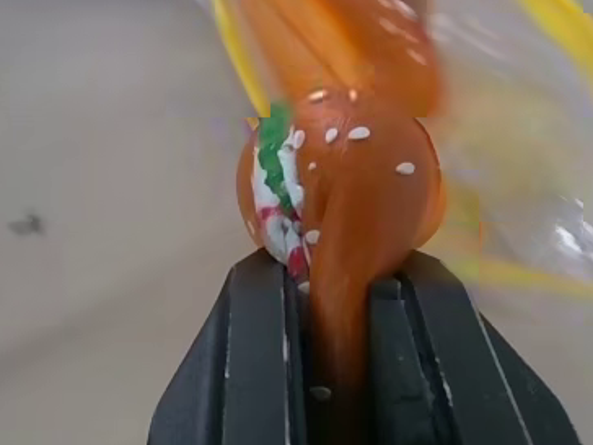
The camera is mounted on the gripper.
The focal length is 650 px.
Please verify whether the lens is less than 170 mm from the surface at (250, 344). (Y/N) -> Y.
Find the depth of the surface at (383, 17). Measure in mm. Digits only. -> 121
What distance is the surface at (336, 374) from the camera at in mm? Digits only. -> 70
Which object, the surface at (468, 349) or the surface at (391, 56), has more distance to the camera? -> surface at (391, 56)
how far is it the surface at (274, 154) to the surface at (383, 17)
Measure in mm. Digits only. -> 51
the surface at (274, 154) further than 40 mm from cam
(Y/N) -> Y.
